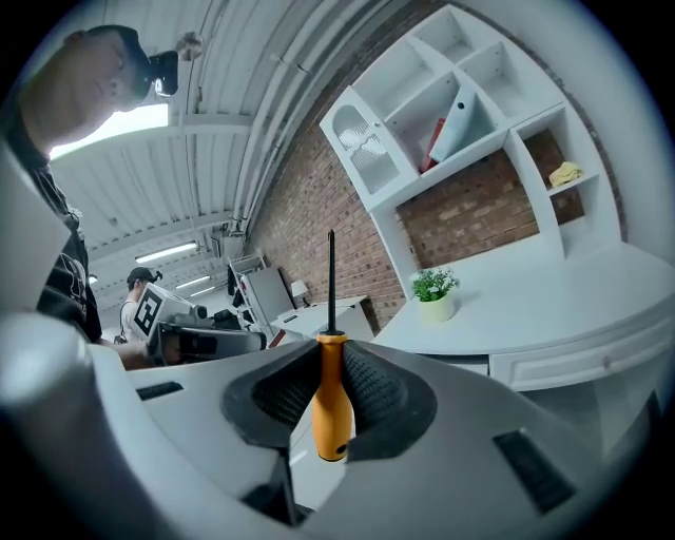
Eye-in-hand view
closer to camera: pixel x=397, y=320 or the orange-handled screwdriver located at x=332, y=406? -> the orange-handled screwdriver located at x=332, y=406
How far is pixel x=370, y=263 from me, looking through this camera (cm)? -> approx. 125.7 cm
Pixel x=360, y=335 is how far from the camera (cm)? -> approx. 122.4 cm
The orange-handled screwdriver located at x=332, y=406 is how far from pixel x=397, y=320 (cm)? -> approx. 62.0 cm
